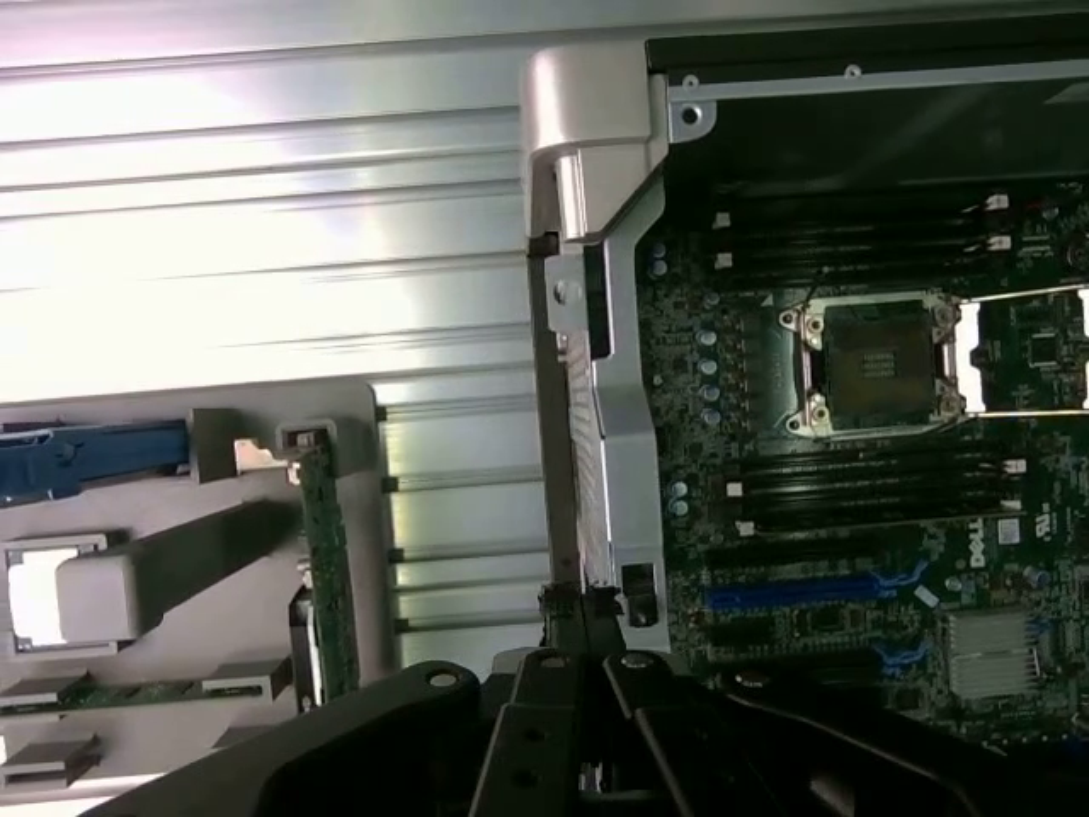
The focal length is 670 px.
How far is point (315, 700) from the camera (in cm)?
29.2
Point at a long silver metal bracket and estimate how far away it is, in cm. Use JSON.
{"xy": [596, 128], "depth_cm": 20.1}
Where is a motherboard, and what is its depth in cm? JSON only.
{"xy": [863, 361], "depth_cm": 35.3}
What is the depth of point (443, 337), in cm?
36.8
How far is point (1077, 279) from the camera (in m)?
0.352
